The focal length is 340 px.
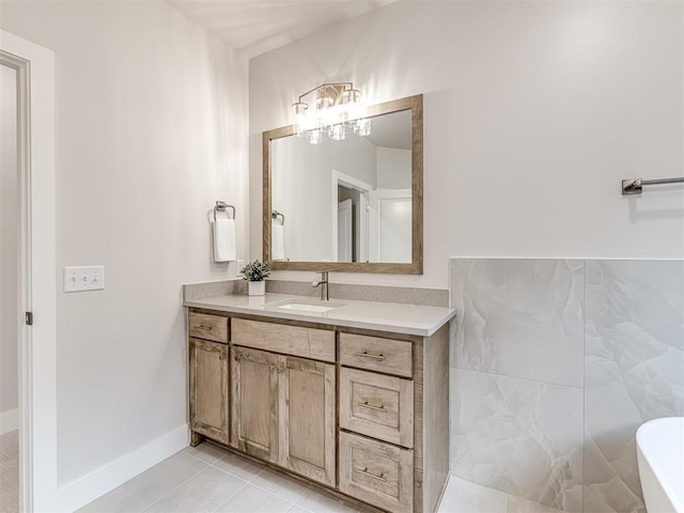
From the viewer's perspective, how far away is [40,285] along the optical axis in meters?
1.52

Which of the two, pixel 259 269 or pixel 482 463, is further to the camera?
pixel 259 269

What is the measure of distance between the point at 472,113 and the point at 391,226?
0.74 meters

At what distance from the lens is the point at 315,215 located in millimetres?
2371

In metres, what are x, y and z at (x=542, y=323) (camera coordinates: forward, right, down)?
(1.65, 0.97, 0.32)

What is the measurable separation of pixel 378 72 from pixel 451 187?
86 cm

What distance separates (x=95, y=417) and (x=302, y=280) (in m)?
1.35

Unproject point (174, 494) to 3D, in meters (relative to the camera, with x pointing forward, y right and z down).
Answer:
(1.73, -0.84, 1.20)

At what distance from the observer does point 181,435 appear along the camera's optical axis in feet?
6.98

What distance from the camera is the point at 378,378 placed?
59.2 inches

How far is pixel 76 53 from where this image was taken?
1650 mm

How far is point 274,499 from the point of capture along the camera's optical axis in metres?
1.70

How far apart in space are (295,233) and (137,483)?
1686 mm

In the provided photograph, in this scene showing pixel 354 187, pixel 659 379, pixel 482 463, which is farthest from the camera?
pixel 354 187

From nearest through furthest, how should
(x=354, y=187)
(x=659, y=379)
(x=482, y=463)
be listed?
(x=659, y=379) < (x=482, y=463) < (x=354, y=187)

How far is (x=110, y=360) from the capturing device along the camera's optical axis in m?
1.79

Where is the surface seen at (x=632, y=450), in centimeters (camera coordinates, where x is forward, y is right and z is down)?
(148, 126, 84)

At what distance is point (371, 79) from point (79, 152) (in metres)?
1.63

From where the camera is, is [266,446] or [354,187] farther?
[354,187]

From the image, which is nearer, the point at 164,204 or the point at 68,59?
the point at 68,59

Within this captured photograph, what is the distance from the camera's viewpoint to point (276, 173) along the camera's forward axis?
251 cm

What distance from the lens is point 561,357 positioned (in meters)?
1.61

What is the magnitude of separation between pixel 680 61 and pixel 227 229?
246cm
